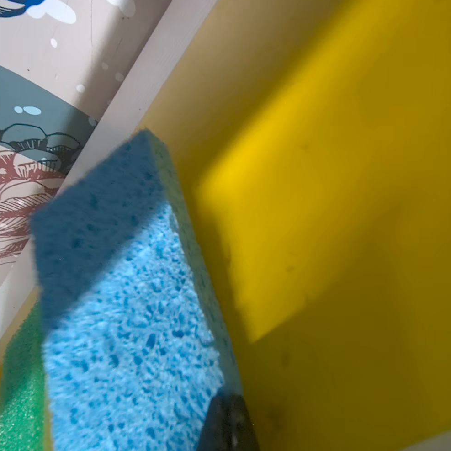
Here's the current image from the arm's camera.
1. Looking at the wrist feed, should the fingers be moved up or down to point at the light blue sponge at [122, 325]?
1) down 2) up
2)
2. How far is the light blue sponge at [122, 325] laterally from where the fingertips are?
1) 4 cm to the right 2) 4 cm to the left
2)
